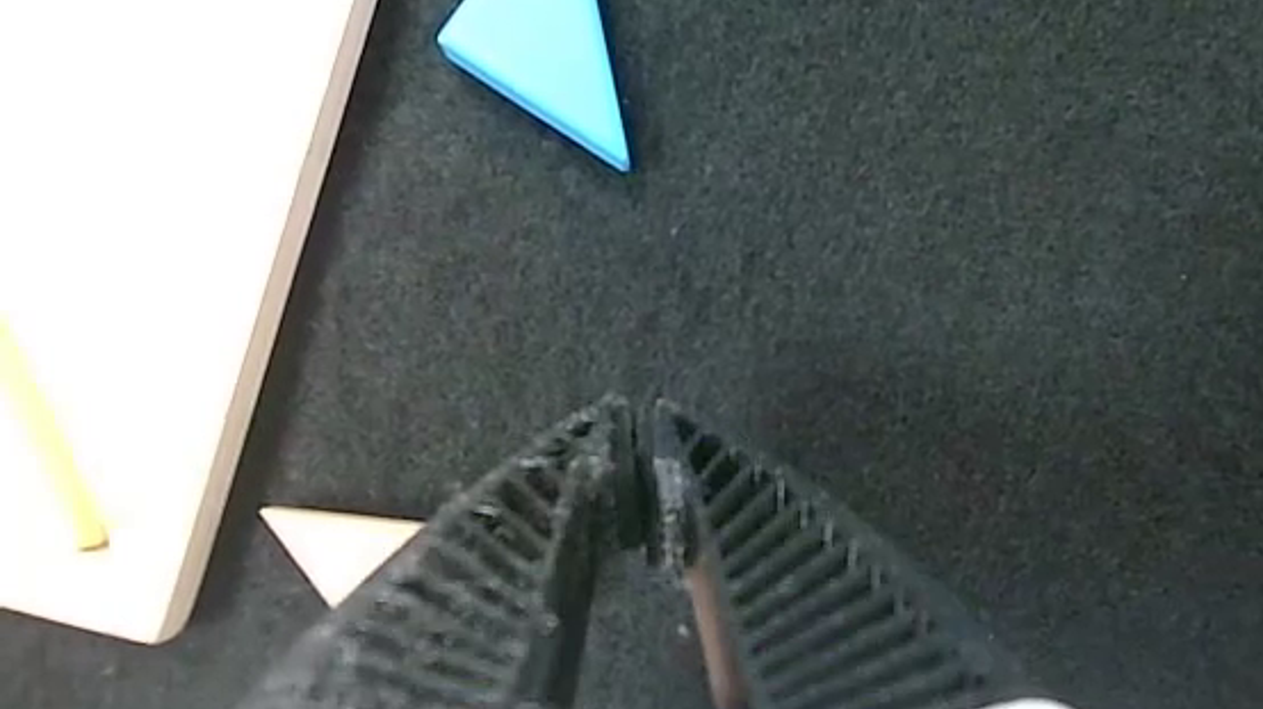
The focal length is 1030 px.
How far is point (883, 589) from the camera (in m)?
0.10
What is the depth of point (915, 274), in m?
0.16
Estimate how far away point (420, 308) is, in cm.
15.7
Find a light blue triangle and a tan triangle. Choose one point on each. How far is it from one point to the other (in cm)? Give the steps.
Light blue triangle: pixel (543, 23), depth ≈ 15.5 cm
Tan triangle: pixel (345, 550), depth ≈ 14.6 cm
Gap across the image ≈ 8.1 cm
Depth gap = 15.5 - 14.6 = 0.9 cm
Straight-line distance = √(gap across the image² + depth gap²) = √(8.1² + 0.9²) = 8.1 cm
